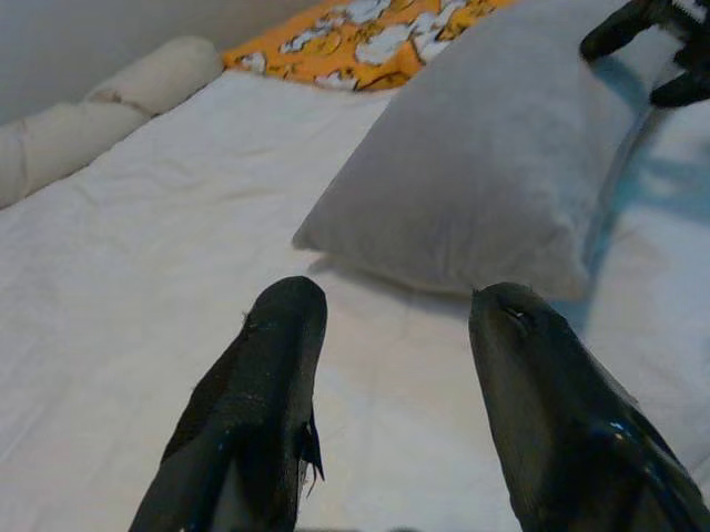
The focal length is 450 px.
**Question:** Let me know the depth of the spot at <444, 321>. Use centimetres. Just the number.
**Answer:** 38.2

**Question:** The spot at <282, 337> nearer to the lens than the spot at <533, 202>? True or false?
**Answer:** true

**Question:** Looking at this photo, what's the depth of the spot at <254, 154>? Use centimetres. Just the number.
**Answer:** 73.6

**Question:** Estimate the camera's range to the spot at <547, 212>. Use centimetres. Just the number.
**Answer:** 27.9

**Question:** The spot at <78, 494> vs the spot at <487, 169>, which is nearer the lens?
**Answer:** spot at <487, 169>

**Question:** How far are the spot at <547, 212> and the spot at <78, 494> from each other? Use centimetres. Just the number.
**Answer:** 41.7

